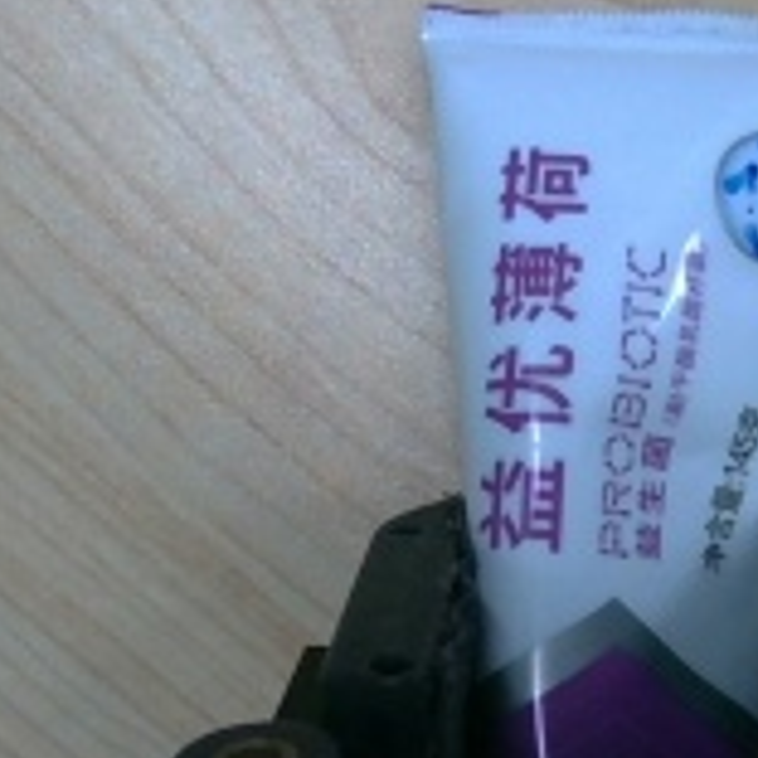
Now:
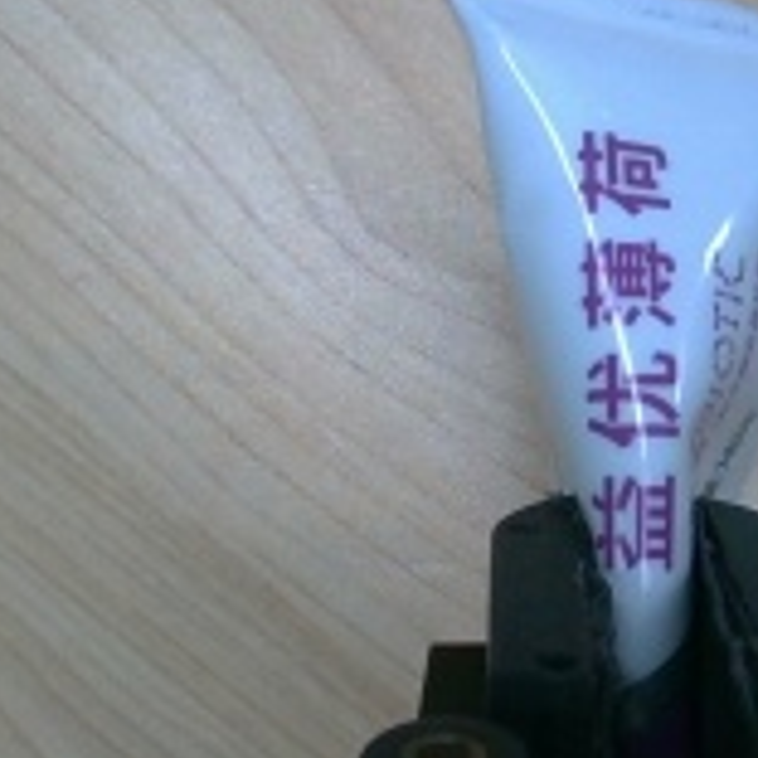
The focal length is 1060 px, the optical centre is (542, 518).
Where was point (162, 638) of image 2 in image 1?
[95, 632]
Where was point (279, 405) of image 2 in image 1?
[253, 332]
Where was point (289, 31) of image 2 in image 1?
out of view
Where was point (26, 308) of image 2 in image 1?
out of view
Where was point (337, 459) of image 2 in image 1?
[327, 405]
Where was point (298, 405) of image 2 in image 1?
[278, 333]
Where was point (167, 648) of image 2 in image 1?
[101, 644]
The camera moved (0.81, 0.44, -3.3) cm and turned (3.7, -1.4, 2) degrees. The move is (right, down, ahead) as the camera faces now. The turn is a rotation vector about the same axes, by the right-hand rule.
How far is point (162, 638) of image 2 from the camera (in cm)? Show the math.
In image 1: (95, 632)
Lens distortion: small
With the camera's turn undone = (95, 632) rotated by (-3.7, 1.4, -2) degrees = (127, 715)
Parallax in y = 715 - 638 = 77 px
Pixels from centre = 715 - 518 = 197 px
Depth = (focal length · move down - pixels from centre · move ahead) / parallax = (1060 · 0.44 - 197 · (-3.3)) / 77 = (466.4 - (-650.1)) / 77 = 1116.5 / 77 = 14.5 cm
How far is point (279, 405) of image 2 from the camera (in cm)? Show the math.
In image 1: (253, 332)
Lens distortion: small
With the camera's turn undone = (253, 332) rotated by (-3.7, 1.4, -2) degrees = (278, 412)
Parallax in y = 412 - 405 = 7 px, too small to triangulate
Estimated depth ≈ 14.8 cm
